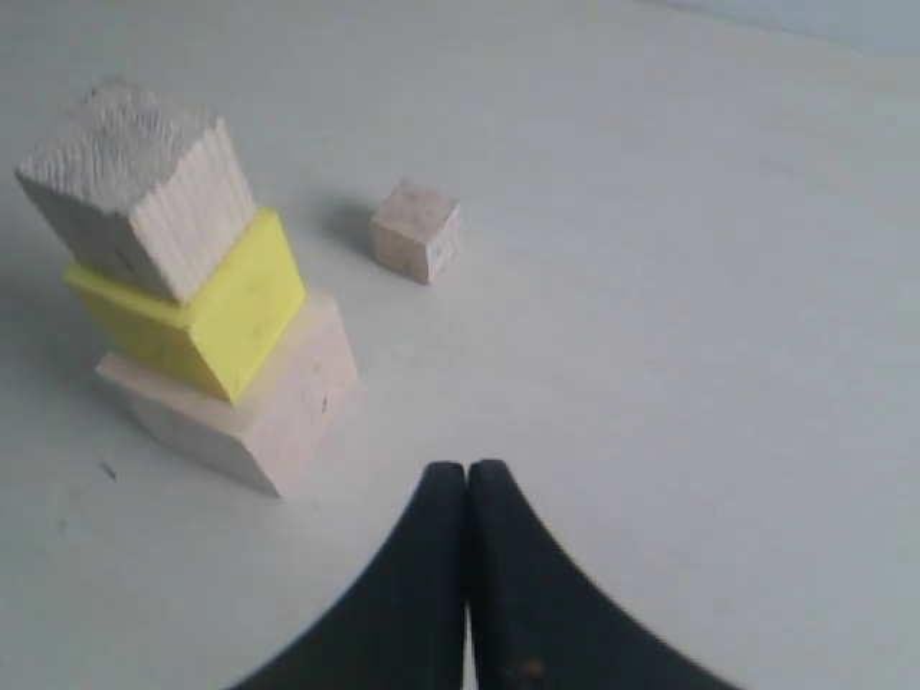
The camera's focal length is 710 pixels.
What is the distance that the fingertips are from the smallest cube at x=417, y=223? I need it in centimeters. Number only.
30.7
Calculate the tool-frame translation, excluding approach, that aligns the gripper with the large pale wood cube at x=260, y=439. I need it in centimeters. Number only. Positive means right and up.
[-8.8, -8.9]
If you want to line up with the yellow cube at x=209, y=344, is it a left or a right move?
left
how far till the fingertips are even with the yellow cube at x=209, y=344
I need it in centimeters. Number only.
15.7
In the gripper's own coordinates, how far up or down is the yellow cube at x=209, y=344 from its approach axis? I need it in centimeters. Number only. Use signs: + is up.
-3.3
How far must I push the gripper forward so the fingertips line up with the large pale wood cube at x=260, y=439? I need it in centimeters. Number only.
18.1
